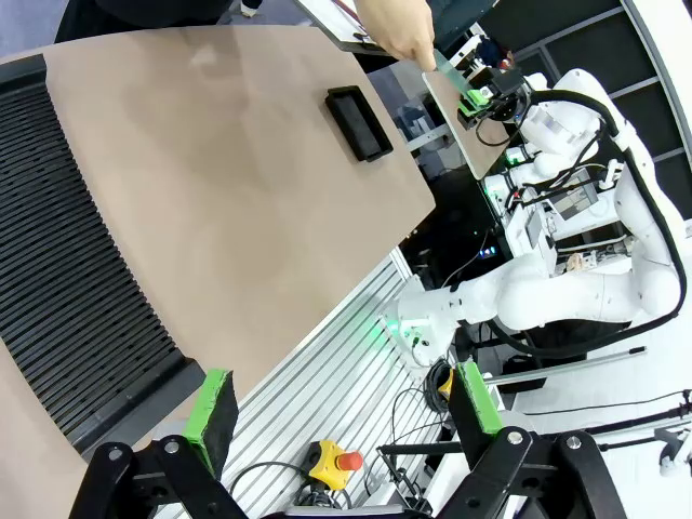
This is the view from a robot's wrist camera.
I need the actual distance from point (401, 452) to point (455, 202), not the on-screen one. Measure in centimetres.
Close to 154.9cm.
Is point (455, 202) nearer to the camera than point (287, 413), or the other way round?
It's point (287, 413).
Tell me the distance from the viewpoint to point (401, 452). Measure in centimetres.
Looks like 77.1cm.
